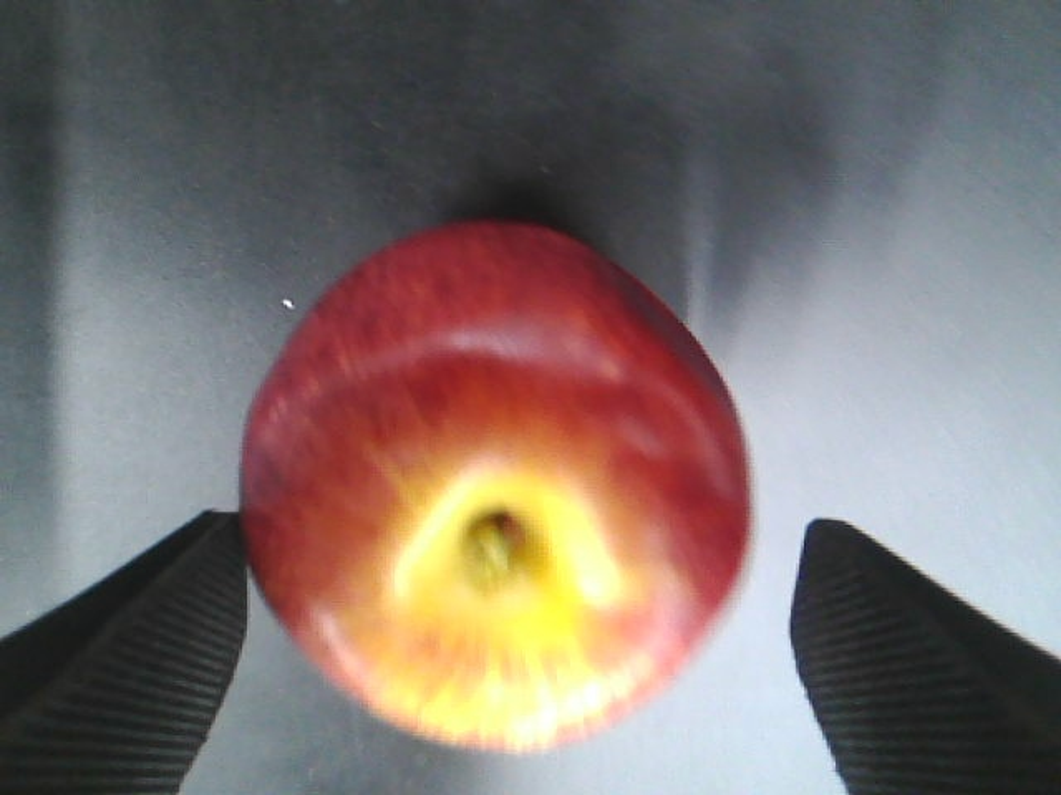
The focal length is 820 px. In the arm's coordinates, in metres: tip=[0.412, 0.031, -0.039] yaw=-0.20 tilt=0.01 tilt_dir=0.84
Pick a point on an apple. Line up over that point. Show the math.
Apple: pixel (494, 476)
Going straight down, the gripper lands at: (538, 576)
Error right in the image ≈ -0.006 m
Error up in the image ≈ 0.020 m
Image right, in the arm's axes = (cos(yaw), sin(yaw)) = (cos(-0.20), sin(-0.20)) = (0.980, -0.199)
Image up, in the arm's axes = (-sin(yaw), cos(yaw)) = (0.199, 0.980)
Move = error right × image right + error up × image up = -0.006 × (0.980, -0.199) + 0.020 × (0.199, 0.980) = (-0.002, 0.021) m
New position = tip + move = (0.412, 0.031) + (-0.002, 0.021) = (0.410, 0.052) m
Distance to move = √((-0.002)² + 0.021²) = 0.021 m
Already lined up (within 0.02 m)? 0.021 ≥ 0.02, so no
